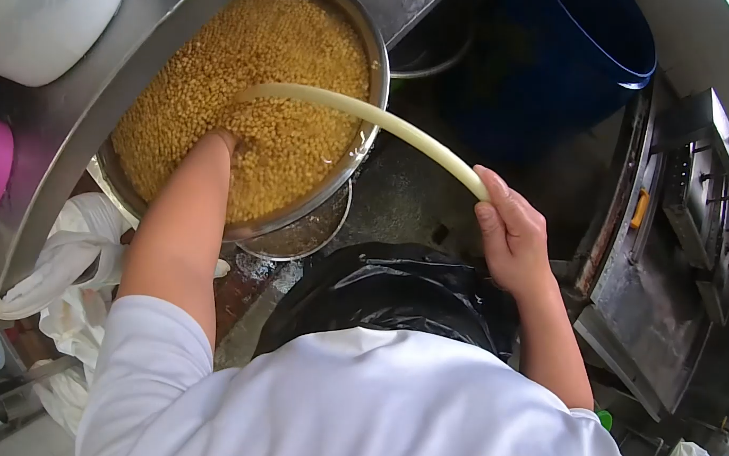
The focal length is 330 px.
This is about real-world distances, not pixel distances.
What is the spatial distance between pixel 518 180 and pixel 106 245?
1.328m

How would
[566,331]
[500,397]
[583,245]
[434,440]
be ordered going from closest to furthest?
1. [434,440]
2. [500,397]
3. [566,331]
4. [583,245]

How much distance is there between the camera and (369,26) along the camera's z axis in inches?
17.56

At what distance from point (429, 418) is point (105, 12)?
356mm

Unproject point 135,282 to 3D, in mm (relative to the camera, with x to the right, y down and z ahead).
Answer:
(-199, 51, 234)

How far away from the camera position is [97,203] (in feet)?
3.383

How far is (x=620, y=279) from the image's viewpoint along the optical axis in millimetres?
688

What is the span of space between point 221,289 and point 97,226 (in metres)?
0.593

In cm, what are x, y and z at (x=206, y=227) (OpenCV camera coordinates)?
(-17.1, 0.1, 32.7)

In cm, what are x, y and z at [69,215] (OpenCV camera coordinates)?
(-112.5, -3.5, 87.7)

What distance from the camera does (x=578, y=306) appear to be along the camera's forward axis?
664 mm

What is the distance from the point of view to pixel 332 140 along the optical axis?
45.7 centimetres

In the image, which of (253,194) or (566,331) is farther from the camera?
(253,194)

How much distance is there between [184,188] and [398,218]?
3.890 feet

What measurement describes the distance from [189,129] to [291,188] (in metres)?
0.180

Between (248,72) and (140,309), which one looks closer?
(140,309)

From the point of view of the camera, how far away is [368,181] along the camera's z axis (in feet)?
4.757

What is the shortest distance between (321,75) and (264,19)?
14.8cm

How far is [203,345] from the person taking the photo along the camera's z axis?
0.229 meters

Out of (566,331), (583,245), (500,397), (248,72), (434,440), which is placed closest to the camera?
(434,440)

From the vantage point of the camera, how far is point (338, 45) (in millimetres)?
464

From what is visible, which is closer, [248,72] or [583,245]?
[248,72]

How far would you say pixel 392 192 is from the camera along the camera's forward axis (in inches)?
57.00
